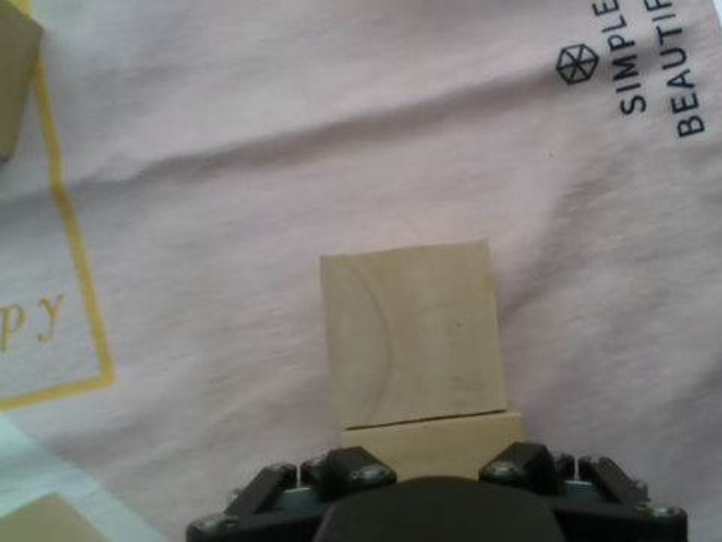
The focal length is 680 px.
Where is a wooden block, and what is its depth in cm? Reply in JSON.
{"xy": [409, 295], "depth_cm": 23.4}
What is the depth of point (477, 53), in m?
0.299
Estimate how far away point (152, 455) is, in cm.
28.4
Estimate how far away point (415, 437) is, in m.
0.231
